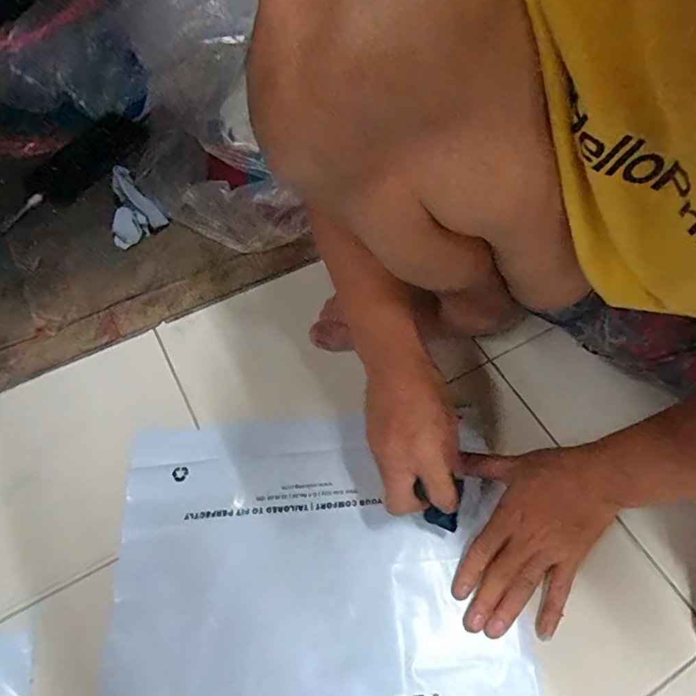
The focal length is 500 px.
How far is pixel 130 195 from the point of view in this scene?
596 millimetres

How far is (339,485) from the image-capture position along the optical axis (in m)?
0.47

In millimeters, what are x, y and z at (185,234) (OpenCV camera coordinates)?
(-195, -136, 601)

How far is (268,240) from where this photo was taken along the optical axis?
599 mm

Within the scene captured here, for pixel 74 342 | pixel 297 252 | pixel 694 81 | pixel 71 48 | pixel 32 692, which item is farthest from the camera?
pixel 71 48

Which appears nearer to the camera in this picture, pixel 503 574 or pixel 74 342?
pixel 503 574

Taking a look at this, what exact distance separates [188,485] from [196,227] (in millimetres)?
308

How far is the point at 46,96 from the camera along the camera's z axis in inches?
26.82

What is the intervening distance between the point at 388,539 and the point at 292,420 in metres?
0.14

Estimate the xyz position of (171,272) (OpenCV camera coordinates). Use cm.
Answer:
(-20.6, -8.8, 58.6)

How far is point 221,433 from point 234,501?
2.68 inches

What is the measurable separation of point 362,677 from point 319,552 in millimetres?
99

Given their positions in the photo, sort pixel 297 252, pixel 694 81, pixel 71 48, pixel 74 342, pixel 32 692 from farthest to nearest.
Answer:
pixel 71 48
pixel 297 252
pixel 74 342
pixel 32 692
pixel 694 81

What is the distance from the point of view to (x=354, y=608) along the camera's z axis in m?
0.42

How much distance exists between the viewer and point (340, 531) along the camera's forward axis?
0.45m

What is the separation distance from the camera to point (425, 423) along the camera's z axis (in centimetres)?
37.9

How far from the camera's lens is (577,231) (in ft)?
0.86

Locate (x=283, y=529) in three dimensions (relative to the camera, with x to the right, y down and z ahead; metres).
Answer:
(-0.057, 0.161, 0.447)

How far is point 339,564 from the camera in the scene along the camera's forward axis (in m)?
0.43

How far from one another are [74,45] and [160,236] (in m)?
0.30

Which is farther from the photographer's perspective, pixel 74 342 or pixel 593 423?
pixel 593 423

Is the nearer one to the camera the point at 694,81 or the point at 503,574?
the point at 694,81

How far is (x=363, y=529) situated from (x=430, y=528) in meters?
0.06
